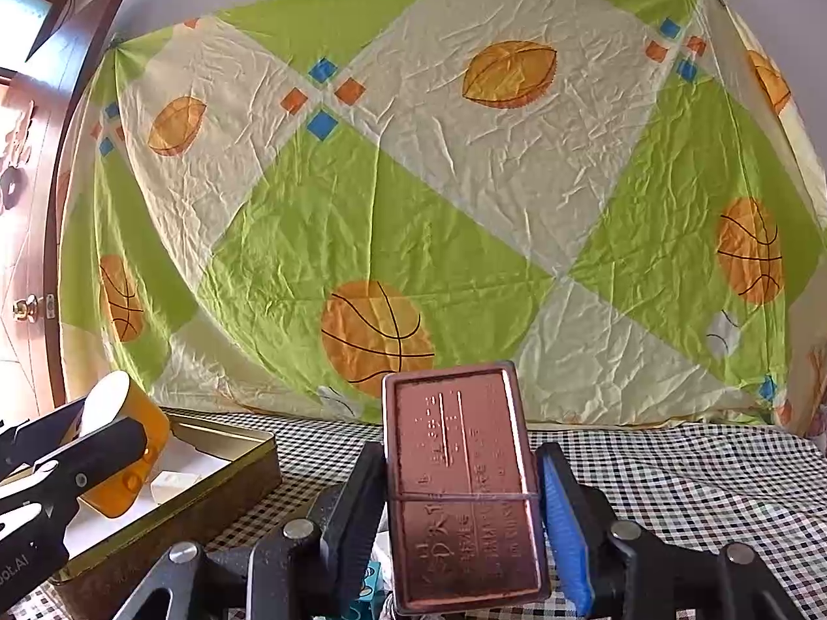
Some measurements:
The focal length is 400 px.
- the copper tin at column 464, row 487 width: 4 cm
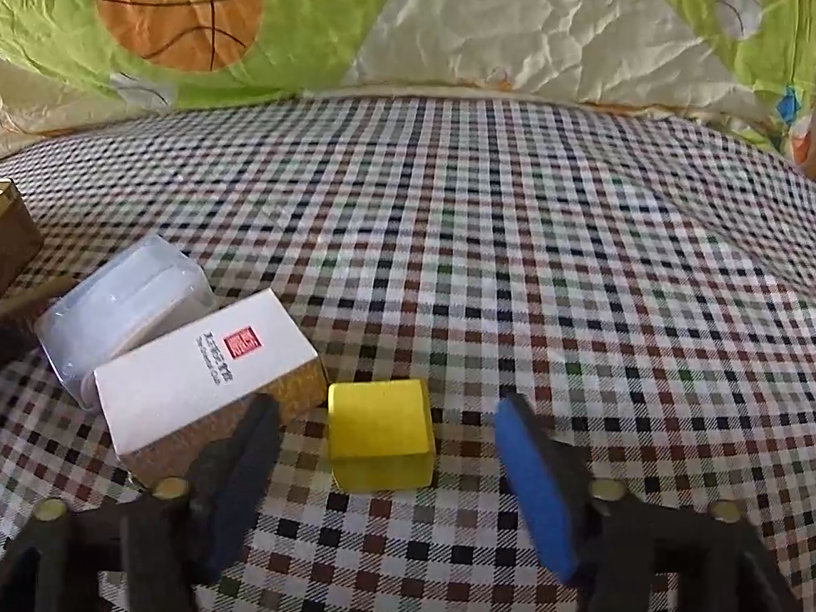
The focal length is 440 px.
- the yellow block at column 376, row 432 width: 3 cm
